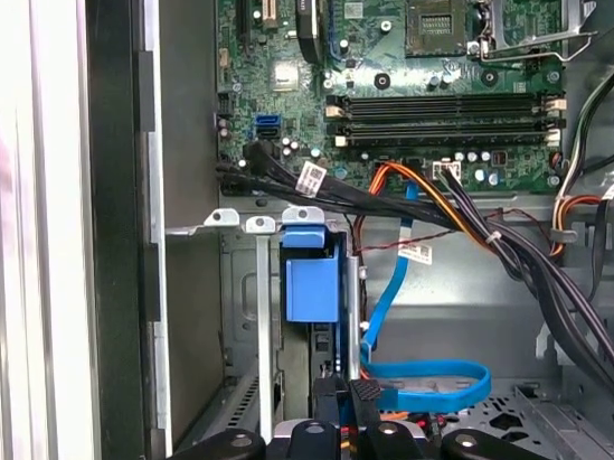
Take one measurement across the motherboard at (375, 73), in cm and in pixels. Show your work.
Real size ≈ 24.6 cm
Endpoints: (218, 73), (563, 73)
Size in the image = 563 - 218 = 345 px
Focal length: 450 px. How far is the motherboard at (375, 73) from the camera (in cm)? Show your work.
Distance = focal length · real size / size in the image = 450 · 24.6 / 345 = 32.1 cm
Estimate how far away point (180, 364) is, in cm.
24.2
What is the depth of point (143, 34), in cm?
17.6
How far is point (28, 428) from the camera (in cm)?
36.9
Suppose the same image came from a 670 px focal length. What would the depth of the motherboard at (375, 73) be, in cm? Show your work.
Distance = focal length · real size / size in the image = 670 · 24.6 / 345 = 47.8 cm
